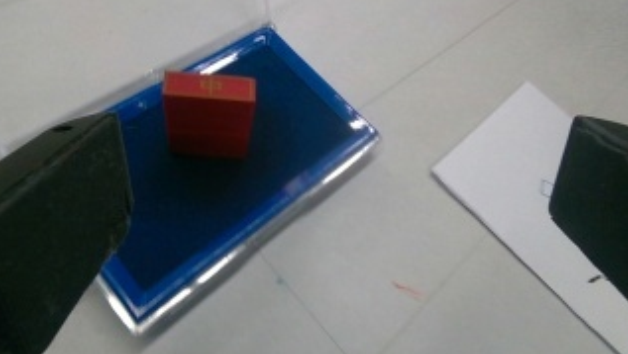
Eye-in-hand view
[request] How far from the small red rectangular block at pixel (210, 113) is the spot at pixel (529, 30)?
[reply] About 24.8 centimetres.
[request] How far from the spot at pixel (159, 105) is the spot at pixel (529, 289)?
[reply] About 19.3 centimetres.
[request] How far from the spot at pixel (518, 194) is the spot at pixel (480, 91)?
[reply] About 6.9 centimetres.
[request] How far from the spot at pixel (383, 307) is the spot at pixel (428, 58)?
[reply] About 15.6 centimetres.
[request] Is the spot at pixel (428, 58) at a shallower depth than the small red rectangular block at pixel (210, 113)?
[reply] Nope.
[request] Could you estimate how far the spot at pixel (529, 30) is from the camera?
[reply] About 29.8 centimetres.
